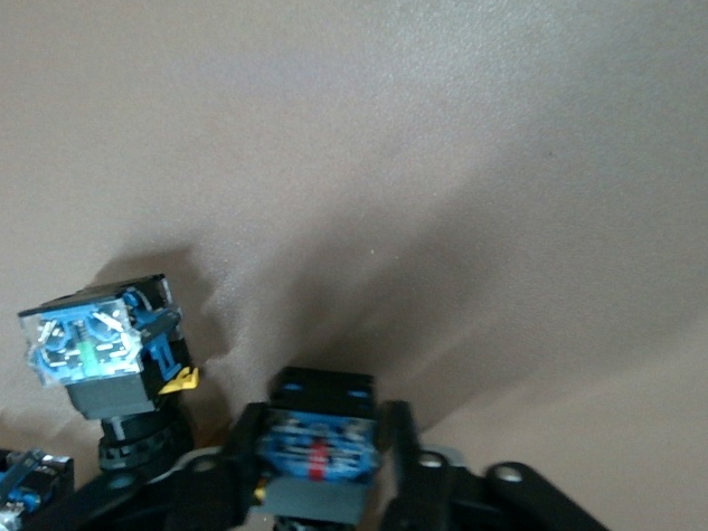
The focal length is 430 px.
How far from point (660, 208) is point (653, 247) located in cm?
1.3

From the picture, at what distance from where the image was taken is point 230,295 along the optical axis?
15.2 cm

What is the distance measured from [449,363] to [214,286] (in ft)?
0.29

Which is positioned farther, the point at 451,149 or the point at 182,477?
the point at 451,149

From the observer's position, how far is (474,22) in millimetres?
127

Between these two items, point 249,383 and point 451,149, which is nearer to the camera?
point 451,149

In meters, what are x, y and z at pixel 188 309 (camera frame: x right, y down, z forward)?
(-0.059, 0.016, 0.154)

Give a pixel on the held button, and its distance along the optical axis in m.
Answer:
(97, 354), 0.129 m

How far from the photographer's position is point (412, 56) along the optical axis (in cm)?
13.0

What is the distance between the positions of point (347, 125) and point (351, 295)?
0.06 metres

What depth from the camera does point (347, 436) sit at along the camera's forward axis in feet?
0.42

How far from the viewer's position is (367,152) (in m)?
0.14

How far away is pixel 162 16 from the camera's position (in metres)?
0.13

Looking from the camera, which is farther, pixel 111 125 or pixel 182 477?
pixel 111 125

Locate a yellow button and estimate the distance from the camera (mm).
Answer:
(180, 380), 143 mm

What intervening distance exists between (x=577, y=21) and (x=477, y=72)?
0.103 feet

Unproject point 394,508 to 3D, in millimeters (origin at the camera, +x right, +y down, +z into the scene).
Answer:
(8, 51, 89)

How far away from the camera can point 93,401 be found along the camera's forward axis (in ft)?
0.44

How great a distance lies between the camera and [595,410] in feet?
0.50
